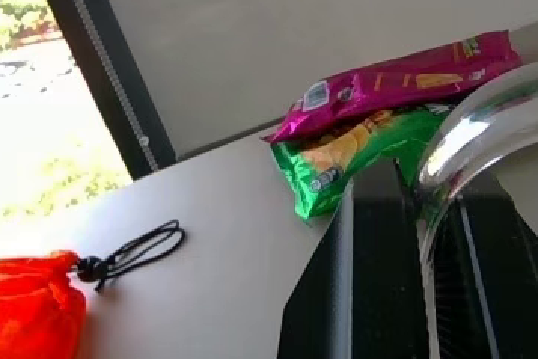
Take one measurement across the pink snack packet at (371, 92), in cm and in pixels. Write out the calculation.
Real size ≈ 18.5 cm
Edges: (284, 116), (517, 53)
Apparent size = sqrt((517 - 284)^2 + (116 - 53)^2) = 241 px
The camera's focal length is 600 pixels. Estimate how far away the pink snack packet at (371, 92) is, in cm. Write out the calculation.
Distance = focal length * real size / apparent size = 600 * 18.5 / 241 = 46.1 cm
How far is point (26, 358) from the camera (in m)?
0.274
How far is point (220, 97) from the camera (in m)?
0.648
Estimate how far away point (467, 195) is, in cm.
7.8
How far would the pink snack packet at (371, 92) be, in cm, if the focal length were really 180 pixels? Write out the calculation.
Distance = focal length * real size / apparent size = 180 * 18.5 / 241 = 13.8 cm
